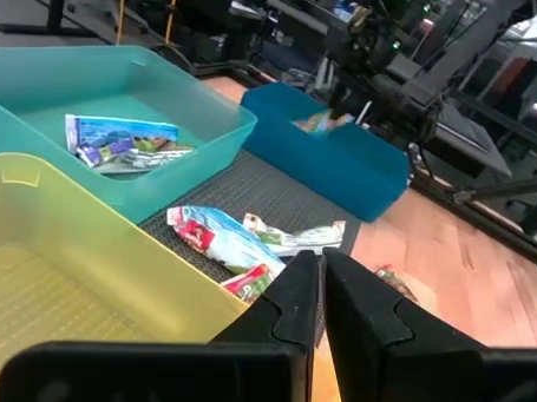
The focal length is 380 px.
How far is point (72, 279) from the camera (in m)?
0.255
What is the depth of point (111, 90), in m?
0.475
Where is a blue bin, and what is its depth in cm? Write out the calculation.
Position in the image: (345, 163)
Edges: (242, 100), (399, 196)
Size in the image = sqrt((399 - 242)**2 + (196 - 100)**2) = 184 px
Real size ~ 24.7 cm
Distance = focal length * real size / size in the image = 380 * 24.7 / 184 = 51.0 cm
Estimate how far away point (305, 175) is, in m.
0.535
